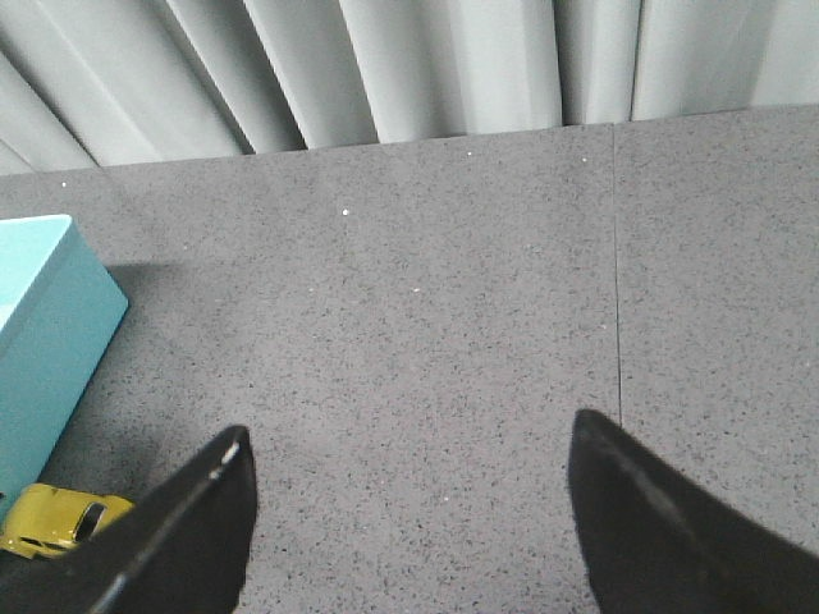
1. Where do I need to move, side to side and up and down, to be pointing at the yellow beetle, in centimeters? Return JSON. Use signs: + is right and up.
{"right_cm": -23.3, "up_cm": -20.8}
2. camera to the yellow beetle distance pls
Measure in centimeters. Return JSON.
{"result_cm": 40.8}
